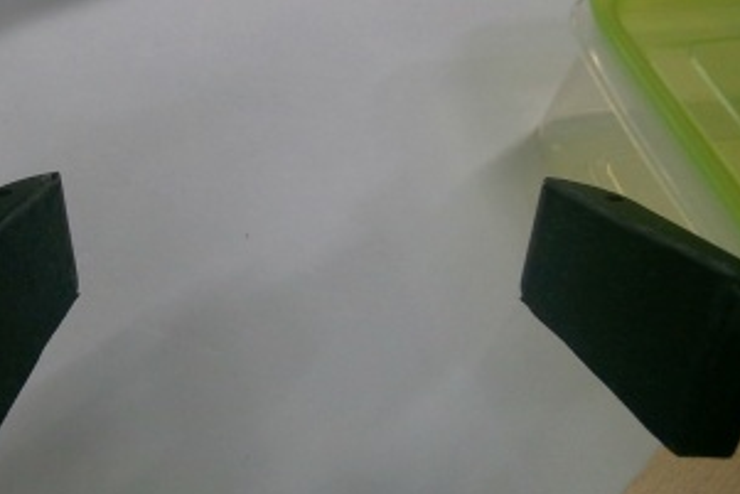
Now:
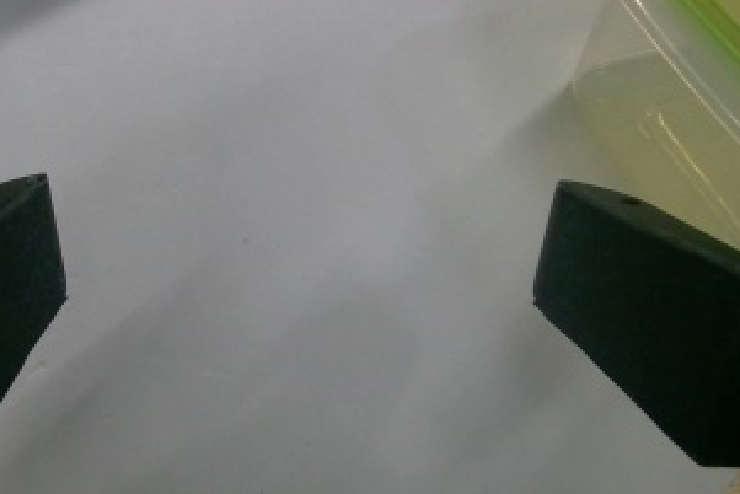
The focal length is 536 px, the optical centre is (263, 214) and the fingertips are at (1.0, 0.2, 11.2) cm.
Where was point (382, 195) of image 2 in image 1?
[371, 208]
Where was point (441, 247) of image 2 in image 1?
[422, 258]
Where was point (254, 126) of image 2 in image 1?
[259, 132]
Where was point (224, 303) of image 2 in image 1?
[224, 295]
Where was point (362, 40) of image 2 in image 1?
[362, 67]
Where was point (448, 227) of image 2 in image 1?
[428, 242]
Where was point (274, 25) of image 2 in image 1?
[284, 42]
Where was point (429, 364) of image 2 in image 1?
[411, 361]
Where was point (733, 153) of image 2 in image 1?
[664, 205]
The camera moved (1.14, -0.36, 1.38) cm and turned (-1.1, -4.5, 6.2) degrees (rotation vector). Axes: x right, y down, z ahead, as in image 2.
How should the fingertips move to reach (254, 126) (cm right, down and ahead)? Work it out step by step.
Match in image 1: (259, 132)
Lens distortion: small
With the camera's turn undone = (259, 132) rotated by (1.1, 4.5, -6.2) degrees = (292, 120)
Shift in x = 292 - 254 = 38 px
Pixels from centre = 292 - 263 = 29 px
Depth = (focal length * move right - pixels from centre * move ahead) / shift = (536 * 1.14 - 29 * 1.38) / 38 = (611.04 - 40.02) / 38 = 571.02 / 38 = 15.0 cm
Right of the camera = (x - centre x) * depth / focal length = (254 - 263) * 15.0 / 536 = -0.3 cm
Down from the camera = (y - centre y) * depth / focal length = (126 - 214) * 15.0 / 536 = -2.5 cm
Offset = (right, down, depth) - fingertips = (-0.3, -2.5, 15.0) - (1.0, 0.2, 11.2) = (-1.3, -2.7, 3.8) cm
Between the fingers? no
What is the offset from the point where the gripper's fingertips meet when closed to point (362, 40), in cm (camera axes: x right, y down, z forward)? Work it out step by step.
Match in image 1: (362, 67)
Lens distortion: small
With the camera's turn undone = (362, 67) rotated by (1.1, 4.5, -6.2) degrees = (389, 41)
Shift in x = 389 - 362 = 27 px
Pixels from centre = 389 - 263 = 126 px
Depth = (focal length * move right - pixels from centre * move ahead) / shift = (536 * 1.14 - 126 * 1.38) / 27 = (611.04 - 173.88) / 27 = 437.16 / 27 = 16.2 cm
Right of the camera = (x - centre x) * depth / focal length = (362 - 263) * 16.2 / 536 = 3.0 cm
Down from the camera = (y - centre y) * depth / focal length = (40 - 214) * 16.2 / 536 = -5.3 cm
Offset = (right, down, depth) - fingertips = (3.0, -5.3, 16.2) - (1.0, 0.2, 11.2) = (2.0, -5.5, 5.0) cm
Between the fingers? no
